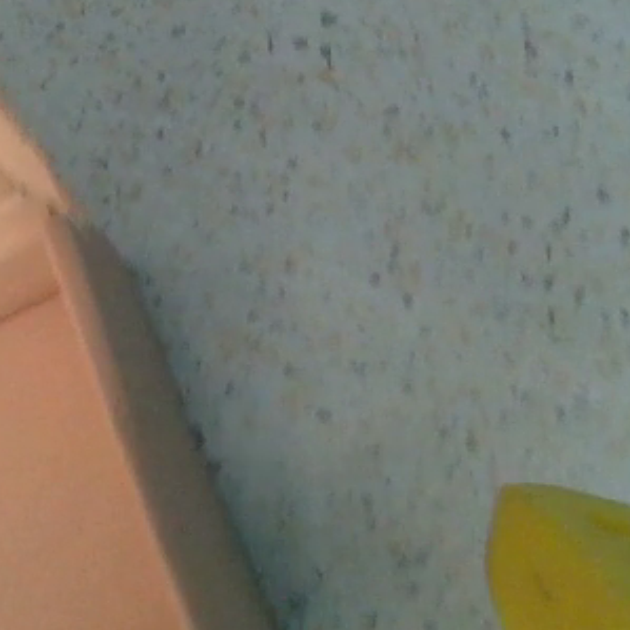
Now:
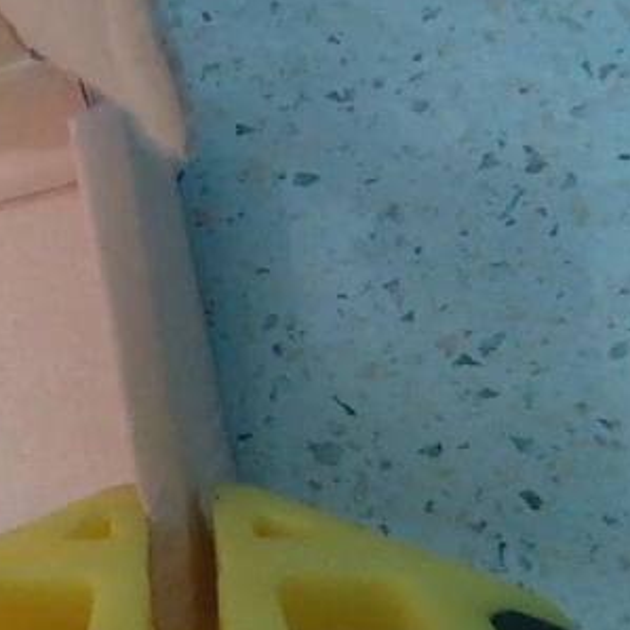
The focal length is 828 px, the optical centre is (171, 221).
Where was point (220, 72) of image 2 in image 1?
[282, 329]
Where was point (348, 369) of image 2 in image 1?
[324, 550]
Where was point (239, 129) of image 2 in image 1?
[286, 369]
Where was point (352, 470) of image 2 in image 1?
[313, 622]
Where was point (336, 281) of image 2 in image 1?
[329, 488]
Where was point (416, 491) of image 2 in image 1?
out of view
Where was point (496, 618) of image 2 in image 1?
on the gripper
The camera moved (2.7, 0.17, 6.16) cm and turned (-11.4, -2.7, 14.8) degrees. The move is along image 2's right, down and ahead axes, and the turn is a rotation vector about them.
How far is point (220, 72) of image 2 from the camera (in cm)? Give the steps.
Match in image 1: (282, 329)
Lens distortion: small
With the camera's turn undone = (282, 329) rotated by (11.4, 2.7, -14.8) degrees = (324, 128)
Disparity in x = 324 - 220 = 104 px
Pixels from centre = 324 - 171 = 153 px
Depth = (focal length * move right - pixels from centre * move ahead) / disparity = (828 * 2.7 - 153 * 6.16) / 104 = (2235.6 - 942.48) / 104 = 1293.12 / 104 = 12.4 cm
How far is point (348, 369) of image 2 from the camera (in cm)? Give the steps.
Match in image 1: (324, 550)
Lens distortion: small
With the camera's turn undone = (324, 550) rotated by (11.4, 2.7, -14.8) degrees = (411, 324)
Disparity in x = 411 - 348 = 63 px
Pixels from centre = 411 - 171 = 240 px
Depth = (focal length * move right - pixels from centre * move ahead) / disparity = (828 * 2.7 - 240 * 6.16) / 63 = (2235.6 - 1478.4) / 63 = 757.2 / 63 = 12.0 cm
